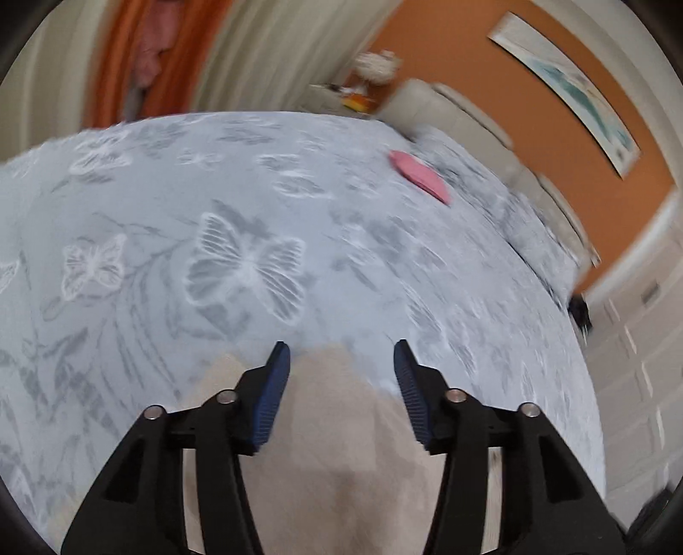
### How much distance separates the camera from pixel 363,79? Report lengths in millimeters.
1411 mm

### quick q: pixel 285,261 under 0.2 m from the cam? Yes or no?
No

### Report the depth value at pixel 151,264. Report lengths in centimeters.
17.1 cm

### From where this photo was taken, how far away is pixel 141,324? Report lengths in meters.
0.141 m

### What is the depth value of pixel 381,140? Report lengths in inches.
41.8 in

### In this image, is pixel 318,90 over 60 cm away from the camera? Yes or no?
Yes

